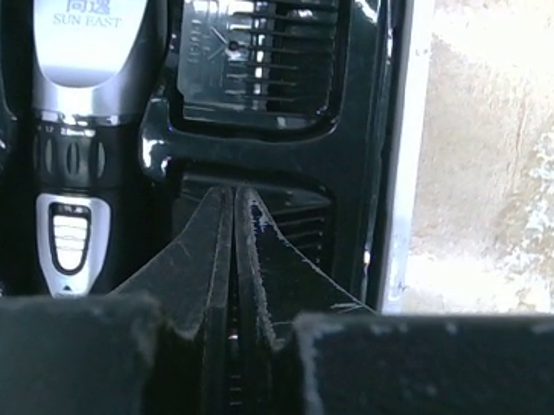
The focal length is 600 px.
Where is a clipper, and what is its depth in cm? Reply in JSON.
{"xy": [98, 14], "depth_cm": 18.5}
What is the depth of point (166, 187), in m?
0.183
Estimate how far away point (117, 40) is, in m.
0.183
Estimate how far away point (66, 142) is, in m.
0.184
